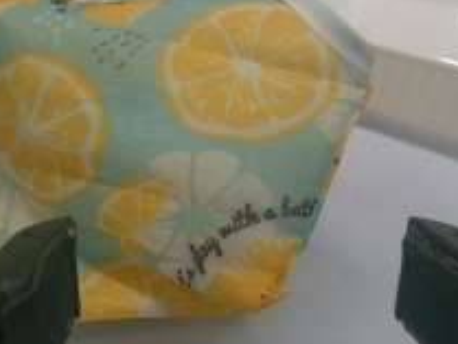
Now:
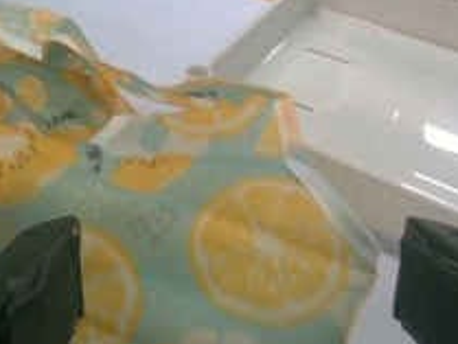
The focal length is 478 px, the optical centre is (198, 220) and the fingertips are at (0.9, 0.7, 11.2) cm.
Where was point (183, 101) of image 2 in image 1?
out of view
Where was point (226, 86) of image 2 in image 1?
out of view
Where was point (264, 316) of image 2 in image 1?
[243, 134]
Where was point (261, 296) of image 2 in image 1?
[240, 117]
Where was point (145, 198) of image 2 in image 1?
[110, 26]
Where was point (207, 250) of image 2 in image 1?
[179, 75]
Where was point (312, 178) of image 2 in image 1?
out of view
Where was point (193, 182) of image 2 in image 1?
[163, 11]
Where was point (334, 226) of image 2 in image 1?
[321, 38]
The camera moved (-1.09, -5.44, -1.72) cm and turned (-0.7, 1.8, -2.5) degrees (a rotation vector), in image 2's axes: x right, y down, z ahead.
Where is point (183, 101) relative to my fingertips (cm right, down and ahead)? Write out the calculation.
Same point in image 1: out of view, so can't triangulate
Estimated depth ≈ 19.3 cm
Right of the camera = (x - centre x) × depth / focal length = (183 - 198) × 19.3 / 478 = -0.6 cm
Down from the camera = (y - centre y) × depth / focal length = (101 - 220) × 19.3 / 478 = -4.8 cm
Offset = (right, down, depth) - fingertips = (-0.6, -4.8, 19.3) - (0.9, 0.7, 11.2) = (-1.5, -5.5, 8.1) cm
Is that point where the fingertips would close? no
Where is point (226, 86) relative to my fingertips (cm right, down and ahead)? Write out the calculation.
Same point in image 1: out of view, so can't triangulate
Estimated depth ≈ 19.2 cm
Right of the camera = (x - centre x) × depth / focal length = (226 - 198) × 19.2 / 478 = 1.1 cm
Down from the camera = (y - centre y) × depth / focal length = (86 - 220) × 19.2 / 478 = -5.4 cm
Offset = (right, down, depth) - fingertips = (1.1, -5.4, 19.2) - (0.9, 0.7, 11.2) = (0.2, -6.1, 8.0) cm
Is that point where the fingertips would close? no
